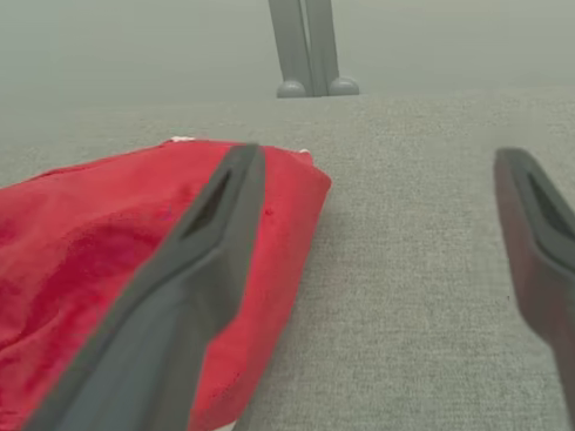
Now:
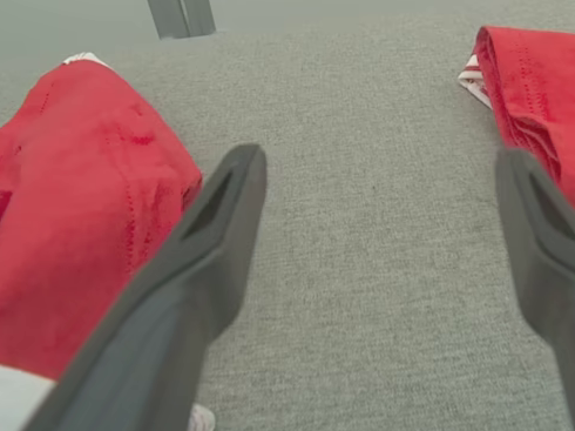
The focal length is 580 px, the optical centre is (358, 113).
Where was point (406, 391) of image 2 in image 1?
out of view
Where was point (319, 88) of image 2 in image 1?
[484, 182]
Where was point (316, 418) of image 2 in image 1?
out of view
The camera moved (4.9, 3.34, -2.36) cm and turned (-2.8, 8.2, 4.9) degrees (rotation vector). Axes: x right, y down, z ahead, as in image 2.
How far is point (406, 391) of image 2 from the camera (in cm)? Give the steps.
Same point in image 1: out of view, so can't triangulate
Depth ≈ 19.3 cm
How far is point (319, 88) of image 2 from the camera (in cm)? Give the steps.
Same point in image 1: (484, 182)
Lens distortion: small
Corrected for the turn = (484, 182) rotated by (2.8, -8.2, -4.9) degrees = (403, 145)
Disparity in x = 403 − 319 = 84 px
Pixels from centre = 403 − 358 = 45 px
Depth = (focal length × move right − pixels from centre × move ahead) ÷ disparity = (580 × 4.9 − 45 × (-2.36)) ÷ 84 = (2842 − (-106.2)) ÷ 84 = 2948.2 ÷ 84 = 35.1 cm
